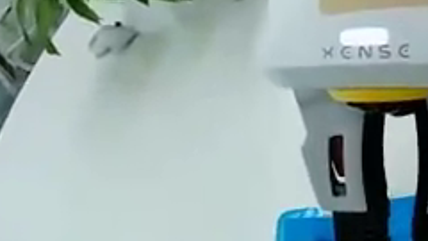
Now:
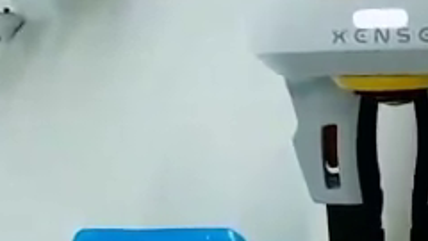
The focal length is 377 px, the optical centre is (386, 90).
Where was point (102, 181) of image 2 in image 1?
[270, 180]
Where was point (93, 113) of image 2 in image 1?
[247, 120]
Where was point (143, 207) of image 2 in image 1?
hidden
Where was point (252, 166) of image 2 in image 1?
hidden
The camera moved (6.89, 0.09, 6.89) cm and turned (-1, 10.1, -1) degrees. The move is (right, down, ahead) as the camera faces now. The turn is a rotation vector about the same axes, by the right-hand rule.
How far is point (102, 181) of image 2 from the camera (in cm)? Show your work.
Same point in image 1: (270, 180)
Lens distortion: too large to triangulate
Depth by eye ≈ 23.7 cm
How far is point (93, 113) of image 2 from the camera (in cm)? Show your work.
Same point in image 1: (247, 120)
Lens distortion: too large to triangulate
Depth by eye ≈ 28.1 cm
